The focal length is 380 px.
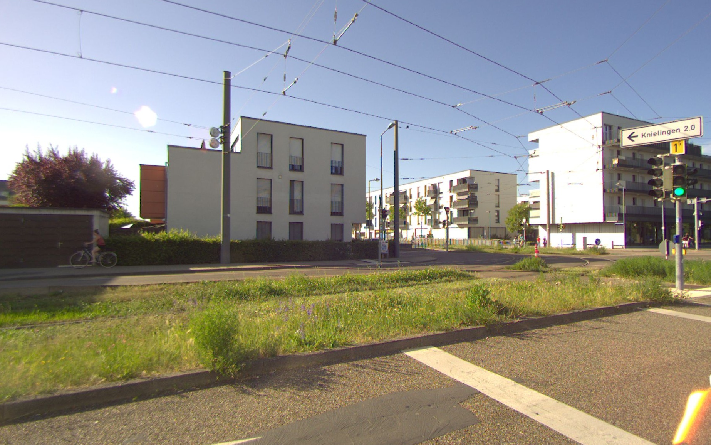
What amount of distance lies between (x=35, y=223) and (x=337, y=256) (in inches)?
589

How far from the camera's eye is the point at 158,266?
16.6 metres

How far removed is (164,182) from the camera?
2371cm

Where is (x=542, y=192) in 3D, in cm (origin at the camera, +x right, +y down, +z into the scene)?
(2692, -412, 5427)

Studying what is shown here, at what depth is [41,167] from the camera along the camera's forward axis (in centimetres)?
2339

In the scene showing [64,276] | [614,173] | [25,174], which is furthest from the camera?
[614,173]

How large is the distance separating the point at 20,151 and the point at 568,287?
30875mm

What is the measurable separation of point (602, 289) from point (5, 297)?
1249 cm

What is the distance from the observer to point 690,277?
37.1 feet

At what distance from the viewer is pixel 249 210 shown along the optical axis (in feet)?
82.4

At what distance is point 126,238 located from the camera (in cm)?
1840

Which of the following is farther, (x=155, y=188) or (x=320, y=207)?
(x=320, y=207)

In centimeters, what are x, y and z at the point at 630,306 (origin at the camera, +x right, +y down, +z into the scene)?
(524, 153, 714)

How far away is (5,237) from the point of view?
16620 mm

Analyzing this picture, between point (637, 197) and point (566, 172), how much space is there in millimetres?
9933

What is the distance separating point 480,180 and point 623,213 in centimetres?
2731

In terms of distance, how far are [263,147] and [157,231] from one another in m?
9.22

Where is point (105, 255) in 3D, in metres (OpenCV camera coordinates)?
(-11.22, 1.40, 17.18)

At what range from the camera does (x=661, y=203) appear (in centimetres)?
5309

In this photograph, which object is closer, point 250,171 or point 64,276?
point 64,276

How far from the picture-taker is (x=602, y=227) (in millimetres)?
48203

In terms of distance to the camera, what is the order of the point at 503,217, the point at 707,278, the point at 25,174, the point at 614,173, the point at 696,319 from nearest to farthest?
1. the point at 696,319
2. the point at 707,278
3. the point at 25,174
4. the point at 614,173
5. the point at 503,217

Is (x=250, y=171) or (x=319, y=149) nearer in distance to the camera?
(x=250, y=171)
